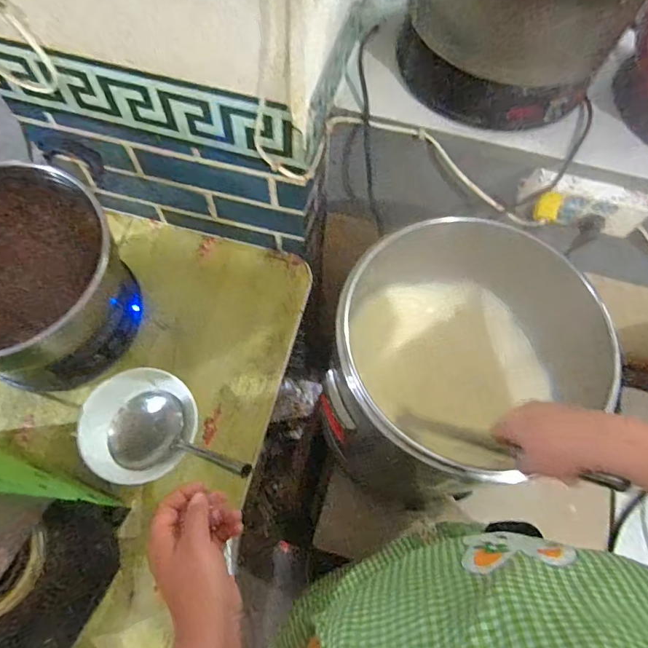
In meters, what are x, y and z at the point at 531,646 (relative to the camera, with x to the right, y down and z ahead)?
(0.098, 0.153, 0.216)

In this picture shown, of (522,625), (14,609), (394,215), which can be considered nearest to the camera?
(522,625)

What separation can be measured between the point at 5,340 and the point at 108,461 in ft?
0.715

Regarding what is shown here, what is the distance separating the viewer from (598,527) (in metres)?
0.944

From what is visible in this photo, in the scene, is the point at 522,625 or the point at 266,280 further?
the point at 266,280

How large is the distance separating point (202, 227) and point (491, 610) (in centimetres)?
75.4

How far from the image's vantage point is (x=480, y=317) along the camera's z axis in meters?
0.816

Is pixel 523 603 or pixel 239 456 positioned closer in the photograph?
pixel 523 603

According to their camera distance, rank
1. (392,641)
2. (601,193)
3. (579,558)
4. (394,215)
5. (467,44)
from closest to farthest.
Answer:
(392,641)
(579,558)
(467,44)
(601,193)
(394,215)

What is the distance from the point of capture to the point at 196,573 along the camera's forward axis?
38.6 cm

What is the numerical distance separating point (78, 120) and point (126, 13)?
22.5 centimetres

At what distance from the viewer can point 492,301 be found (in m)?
0.801

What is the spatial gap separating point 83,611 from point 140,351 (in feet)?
1.174

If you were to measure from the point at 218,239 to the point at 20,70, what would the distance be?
36.0cm

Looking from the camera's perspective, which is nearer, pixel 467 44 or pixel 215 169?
pixel 467 44

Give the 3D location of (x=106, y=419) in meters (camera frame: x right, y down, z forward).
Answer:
(-0.316, 0.140, 0.666)

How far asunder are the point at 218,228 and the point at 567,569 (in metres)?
0.732

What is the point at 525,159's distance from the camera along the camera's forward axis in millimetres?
700

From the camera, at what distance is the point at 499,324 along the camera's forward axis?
80.5 cm

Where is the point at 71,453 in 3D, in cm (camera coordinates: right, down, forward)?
(-37.4, 19.2, 67.9)

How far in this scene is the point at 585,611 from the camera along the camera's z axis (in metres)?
0.240

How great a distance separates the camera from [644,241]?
29.95 inches

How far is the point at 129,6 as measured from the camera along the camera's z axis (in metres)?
0.482
